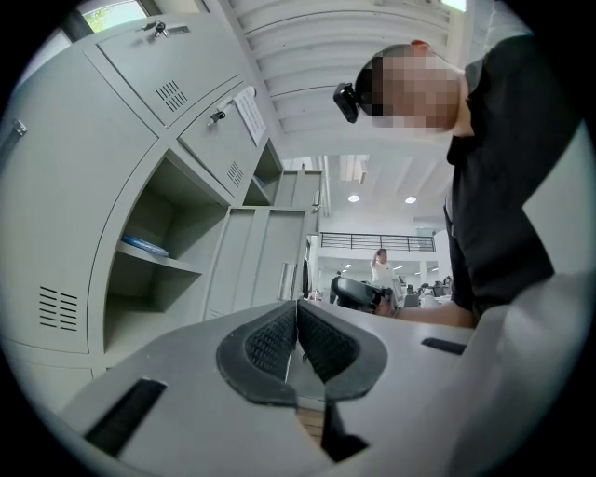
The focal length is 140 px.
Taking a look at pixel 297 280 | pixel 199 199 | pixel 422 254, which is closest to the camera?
pixel 297 280

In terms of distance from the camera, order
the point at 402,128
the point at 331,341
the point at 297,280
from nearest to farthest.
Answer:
the point at 331,341, the point at 297,280, the point at 402,128

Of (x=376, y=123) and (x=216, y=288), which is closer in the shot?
(x=216, y=288)

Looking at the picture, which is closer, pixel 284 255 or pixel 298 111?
pixel 284 255

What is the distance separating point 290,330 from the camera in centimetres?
9.6

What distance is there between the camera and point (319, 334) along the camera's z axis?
8.0 cm

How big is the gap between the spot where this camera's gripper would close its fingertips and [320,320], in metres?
0.030

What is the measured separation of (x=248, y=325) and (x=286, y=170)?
928mm

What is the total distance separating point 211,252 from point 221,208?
0.520 ft

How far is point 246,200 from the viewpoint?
0.805 meters

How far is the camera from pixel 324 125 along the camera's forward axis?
4.703ft

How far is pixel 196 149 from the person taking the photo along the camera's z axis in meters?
0.270

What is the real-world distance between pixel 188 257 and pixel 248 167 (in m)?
0.407

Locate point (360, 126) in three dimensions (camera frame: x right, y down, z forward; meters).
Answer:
(0.764, -1.321, 1.337)

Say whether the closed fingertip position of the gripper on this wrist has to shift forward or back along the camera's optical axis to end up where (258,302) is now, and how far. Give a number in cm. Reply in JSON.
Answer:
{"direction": "forward", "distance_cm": 23.9}

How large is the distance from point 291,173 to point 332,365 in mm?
924

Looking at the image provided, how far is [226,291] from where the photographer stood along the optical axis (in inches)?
14.58

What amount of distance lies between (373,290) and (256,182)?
652 millimetres

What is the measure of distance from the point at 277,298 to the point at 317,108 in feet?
6.189

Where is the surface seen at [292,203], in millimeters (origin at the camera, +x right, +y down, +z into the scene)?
(-22, -185, 770)

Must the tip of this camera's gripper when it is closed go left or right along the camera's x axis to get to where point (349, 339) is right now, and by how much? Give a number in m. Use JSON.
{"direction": "right", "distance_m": 0.018}

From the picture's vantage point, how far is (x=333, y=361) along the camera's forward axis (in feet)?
0.214

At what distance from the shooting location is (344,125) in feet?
4.542

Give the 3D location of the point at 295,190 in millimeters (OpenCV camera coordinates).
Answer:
(-7, -271, 799)

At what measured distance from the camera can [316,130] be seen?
150.5 centimetres

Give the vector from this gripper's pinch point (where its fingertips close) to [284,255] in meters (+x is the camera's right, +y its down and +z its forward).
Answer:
(-0.042, -0.001, 0.269)

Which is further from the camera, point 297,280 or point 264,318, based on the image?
point 297,280
